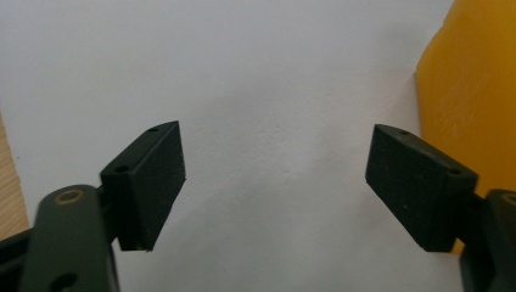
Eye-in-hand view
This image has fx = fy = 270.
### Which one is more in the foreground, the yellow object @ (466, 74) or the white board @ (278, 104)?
yellow object

